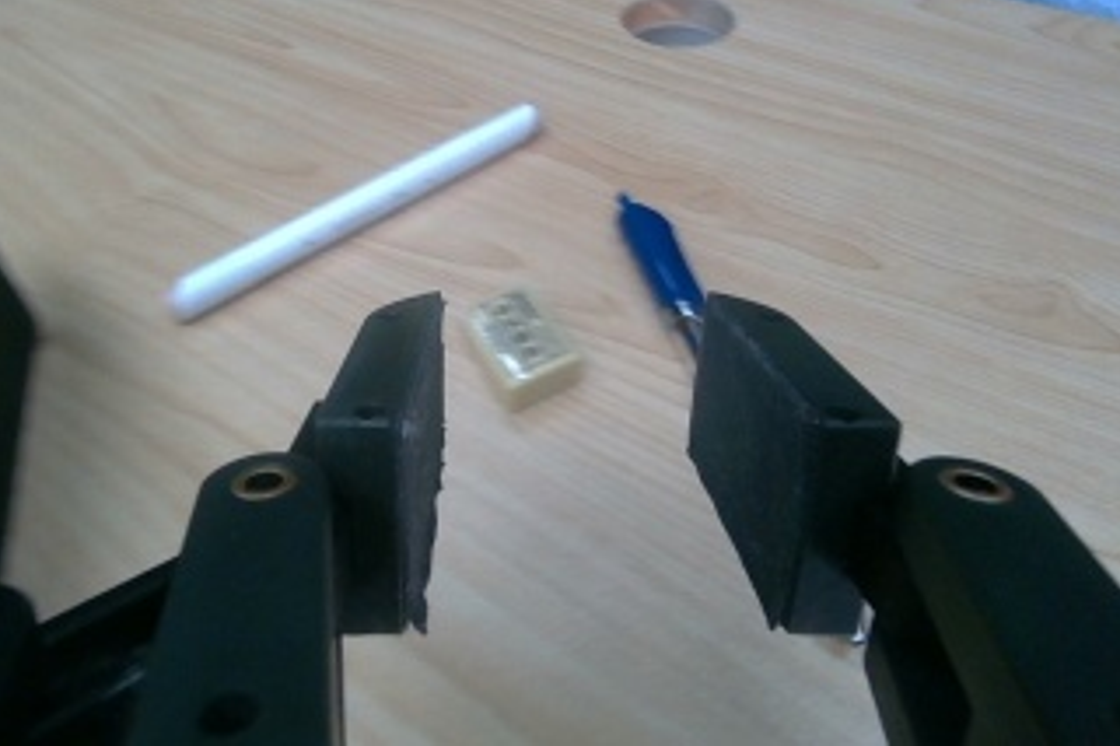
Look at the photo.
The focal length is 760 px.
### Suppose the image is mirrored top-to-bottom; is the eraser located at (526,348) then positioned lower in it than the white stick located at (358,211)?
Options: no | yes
no

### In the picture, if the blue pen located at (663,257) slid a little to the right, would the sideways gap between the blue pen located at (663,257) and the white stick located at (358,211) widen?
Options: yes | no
yes

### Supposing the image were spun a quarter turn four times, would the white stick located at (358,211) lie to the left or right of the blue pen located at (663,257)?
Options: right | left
left

